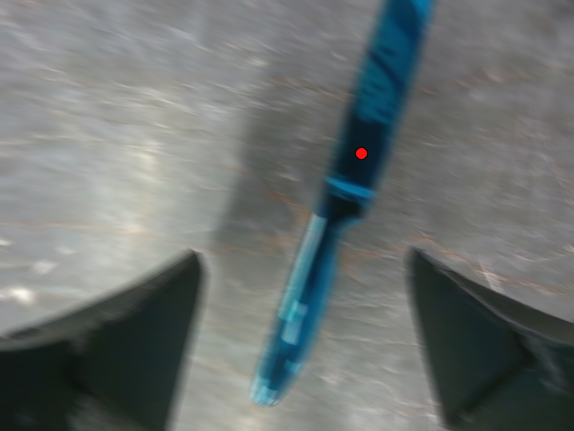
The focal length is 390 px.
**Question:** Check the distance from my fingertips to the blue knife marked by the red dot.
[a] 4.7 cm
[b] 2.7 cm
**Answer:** [a]

